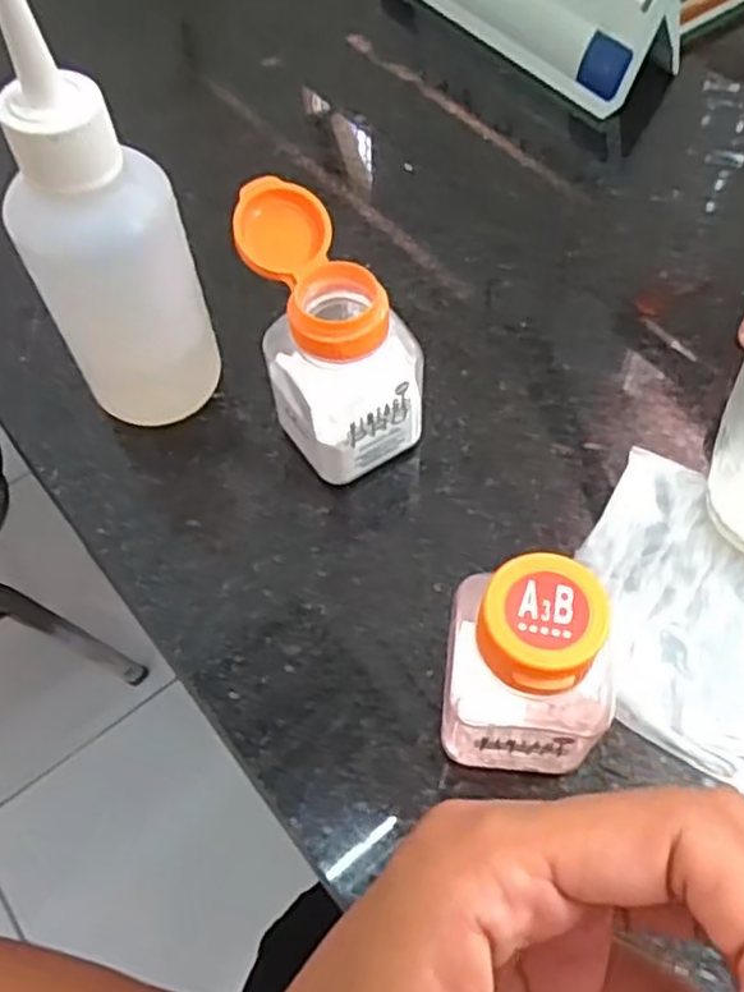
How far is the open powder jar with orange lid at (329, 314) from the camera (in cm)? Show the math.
Opposite edges: (273, 175), (349, 484)
Actual span: about 10.5 cm
Span in the image = sqrt((349 - 273)^2 + (484 - 175)^2) = 318 px
Focal length: about 810 px
Depth = focal length * actual span / span in the image = 810 * 10.5 / 318 = 26.7 cm
